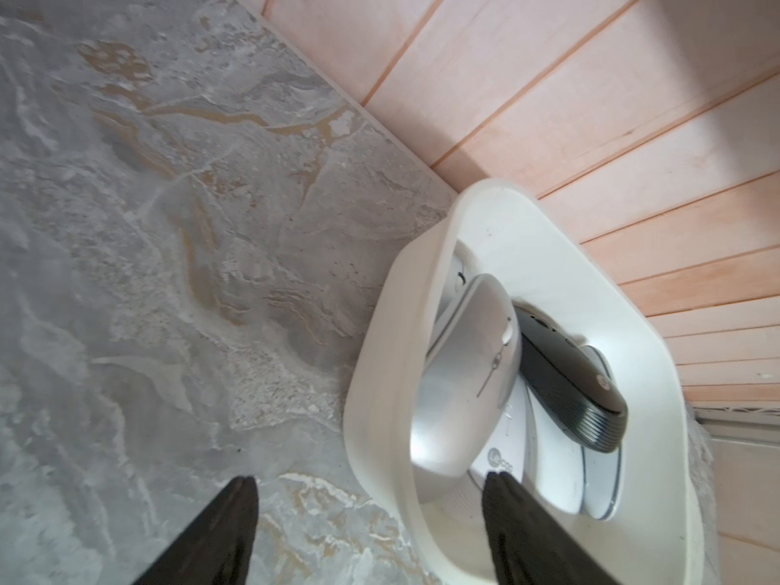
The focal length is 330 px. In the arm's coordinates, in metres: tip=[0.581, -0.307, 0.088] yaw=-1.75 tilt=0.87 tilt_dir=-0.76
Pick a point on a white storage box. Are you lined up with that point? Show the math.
White storage box: pixel (647, 547)
Going straight down, the gripper lands at: (291, 445)
Offset right in the image: about 0.202 m
Offset up in the image: about -0.064 m
Image right, in the arm's axes = (cos(yaw), sin(yaw)) = (cos(-1.75), sin(-1.75)) = (-0.178, -0.984)
Image up, in the arm's axes = (-sin(yaw), cos(yaw)) = (0.984, -0.178)
Move = offset right * image right + offset up * image up = 0.202 * (-0.178, -0.984) + (-0.064) * (0.984, -0.178) = (-0.099, -0.187) m
Target = tip + move = (0.581, -0.307) + (-0.099, -0.187) = (0.482, -0.494) m
Distance to move = sqrt((-0.099)^2 + (-0.187)^2) = 0.212 m
Lined up (within 0.02 m)? 0.212 >= 0.02, so no
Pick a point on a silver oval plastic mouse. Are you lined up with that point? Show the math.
Silver oval plastic mouse: pixel (472, 360)
Going straight down, the gripper lands at: (291, 445)
Offset right in the image: about 0.069 m
Offset up in the image: about 0.036 m
Image right, in the arm's axes = (cos(yaw), sin(yaw)) = (cos(-1.75), sin(-1.75)) = (-0.178, -0.984)
Image up, in the arm's axes = (-sin(yaw), cos(yaw)) = (0.984, -0.178)
Move = offset right * image right + offset up * image up = 0.069 * (-0.178, -0.984) + 0.036 * (0.984, -0.178) = (0.023, -0.074) m
Target = tip + move = (0.581, -0.307) + (0.023, -0.074) = (0.604, -0.381) m
Distance to move = sqrt(0.023^2 + (-0.074)^2) = 0.077 m
Lined up (within 0.02 m)? 0.077 >= 0.02, so no
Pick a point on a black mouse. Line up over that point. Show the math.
Black mouse: pixel (575, 391)
Going straight down, the gripper lands at: (291, 445)
Offset right in the image: about 0.152 m
Offset up in the image: about 0.021 m
Image right, in the arm's axes = (cos(yaw), sin(yaw)) = (cos(-1.75), sin(-1.75)) = (-0.178, -0.984)
Image up, in the arm's axes = (-sin(yaw), cos(yaw)) = (0.984, -0.178)
Move = offset right * image right + offset up * image up = 0.152 * (-0.178, -0.984) + 0.021 * (0.984, -0.178) = (-0.006, -0.153) m
Target = tip + move = (0.581, -0.307) + (-0.006, -0.153) = (0.575, -0.460) m
Distance to move = sqrt((-0.006)^2 + (-0.153)^2) = 0.153 m
Lined up before moving (within 0.02 m)? 0.153 >= 0.02, so no
